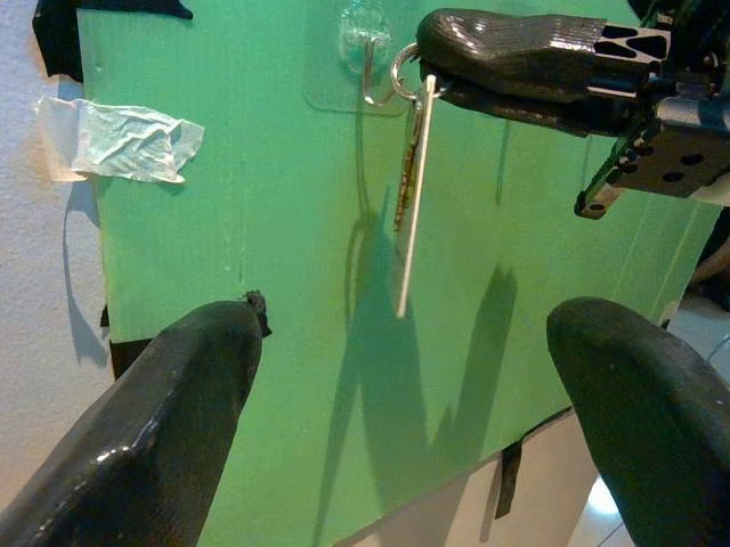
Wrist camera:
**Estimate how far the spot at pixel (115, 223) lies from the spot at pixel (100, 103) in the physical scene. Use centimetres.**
4.0 cm.

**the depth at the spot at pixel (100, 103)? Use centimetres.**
14.5 cm.

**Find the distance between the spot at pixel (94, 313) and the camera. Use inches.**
6.6 in.

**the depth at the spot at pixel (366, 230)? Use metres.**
0.230 m.

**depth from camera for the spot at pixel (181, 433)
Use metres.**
0.066 m.

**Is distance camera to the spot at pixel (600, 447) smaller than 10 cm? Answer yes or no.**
Yes.

